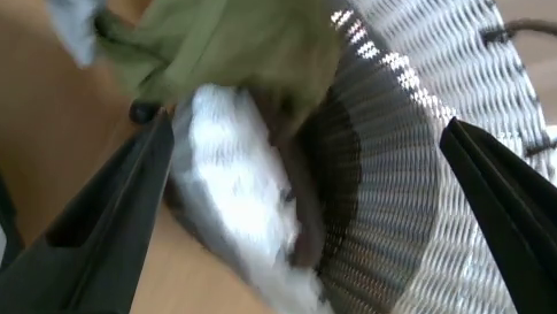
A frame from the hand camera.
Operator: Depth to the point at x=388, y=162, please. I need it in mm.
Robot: 546 mm.
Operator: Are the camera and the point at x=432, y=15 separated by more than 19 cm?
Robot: Yes.
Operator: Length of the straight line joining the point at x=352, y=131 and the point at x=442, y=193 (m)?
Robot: 0.167 m.
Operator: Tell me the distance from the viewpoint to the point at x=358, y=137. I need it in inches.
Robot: 22.7 in.
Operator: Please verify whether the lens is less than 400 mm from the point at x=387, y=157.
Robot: No.
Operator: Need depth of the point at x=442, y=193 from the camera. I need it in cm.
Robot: 47.2 cm.
